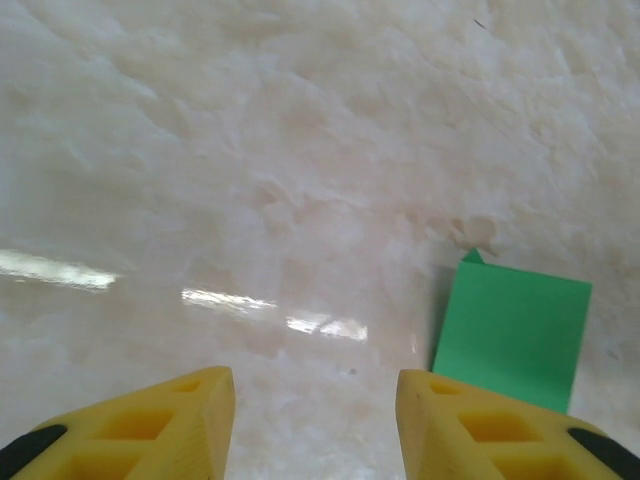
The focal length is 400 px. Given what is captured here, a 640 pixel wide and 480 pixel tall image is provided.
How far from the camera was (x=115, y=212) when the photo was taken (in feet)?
0.608

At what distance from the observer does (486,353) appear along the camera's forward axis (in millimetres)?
225

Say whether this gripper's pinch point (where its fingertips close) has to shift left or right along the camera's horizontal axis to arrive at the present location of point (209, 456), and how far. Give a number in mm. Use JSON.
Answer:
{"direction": "left", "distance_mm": 21}

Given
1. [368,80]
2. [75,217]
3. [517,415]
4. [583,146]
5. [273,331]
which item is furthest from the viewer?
[583,146]

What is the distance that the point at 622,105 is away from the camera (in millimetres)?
349

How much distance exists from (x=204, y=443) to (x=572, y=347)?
20.9 cm

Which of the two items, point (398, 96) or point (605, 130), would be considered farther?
point (605, 130)

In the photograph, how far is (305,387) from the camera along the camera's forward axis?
212 millimetres

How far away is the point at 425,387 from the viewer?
0.079 m

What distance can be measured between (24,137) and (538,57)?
355mm

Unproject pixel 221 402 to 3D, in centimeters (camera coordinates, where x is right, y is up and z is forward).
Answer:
(-2.0, -3.4, 8.3)

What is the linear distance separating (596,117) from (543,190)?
0.100m

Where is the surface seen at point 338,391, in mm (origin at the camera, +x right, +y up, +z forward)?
(14, -82, 218)

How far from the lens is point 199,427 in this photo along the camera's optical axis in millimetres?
69

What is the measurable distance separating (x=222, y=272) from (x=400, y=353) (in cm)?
11.6

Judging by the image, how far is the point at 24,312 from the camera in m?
0.168

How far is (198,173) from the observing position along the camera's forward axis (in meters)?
0.202

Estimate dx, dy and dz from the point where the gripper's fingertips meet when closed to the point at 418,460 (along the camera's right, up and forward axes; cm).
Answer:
(2.0, -0.9, -1.6)

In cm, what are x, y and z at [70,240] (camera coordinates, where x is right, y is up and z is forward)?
(-11.0, 0.1, 17.7)

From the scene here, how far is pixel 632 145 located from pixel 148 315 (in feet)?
1.367

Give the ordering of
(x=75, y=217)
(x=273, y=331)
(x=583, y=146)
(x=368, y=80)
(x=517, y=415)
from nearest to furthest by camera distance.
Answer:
1. (x=517, y=415)
2. (x=75, y=217)
3. (x=273, y=331)
4. (x=368, y=80)
5. (x=583, y=146)

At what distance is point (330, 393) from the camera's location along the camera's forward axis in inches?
8.52

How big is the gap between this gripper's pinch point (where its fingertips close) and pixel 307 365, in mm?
124

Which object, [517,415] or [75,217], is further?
[75,217]

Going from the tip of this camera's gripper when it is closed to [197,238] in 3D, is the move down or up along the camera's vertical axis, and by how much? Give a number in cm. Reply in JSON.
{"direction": "up", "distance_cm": 3.7}

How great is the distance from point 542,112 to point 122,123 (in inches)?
11.85

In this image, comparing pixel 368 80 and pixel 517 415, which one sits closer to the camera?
pixel 517 415
